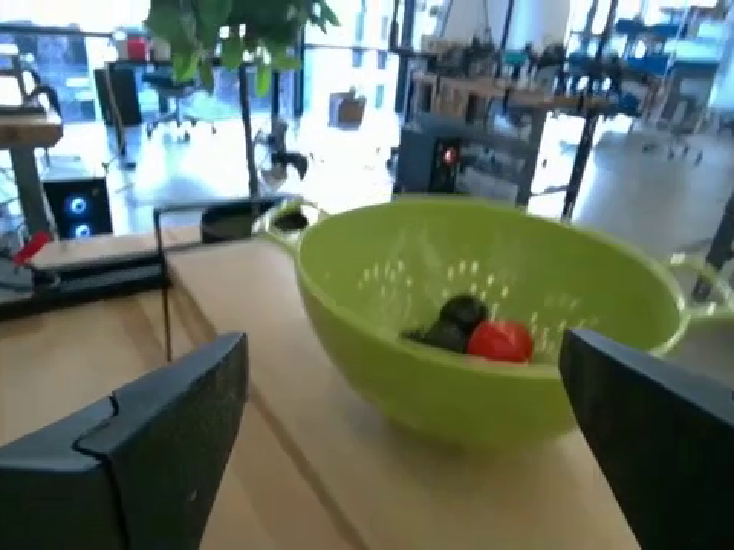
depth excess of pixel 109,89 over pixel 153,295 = 3.25 meters
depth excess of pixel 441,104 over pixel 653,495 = 3.38 meters
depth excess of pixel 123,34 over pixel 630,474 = 3.62 meters
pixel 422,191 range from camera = 3.41 meters
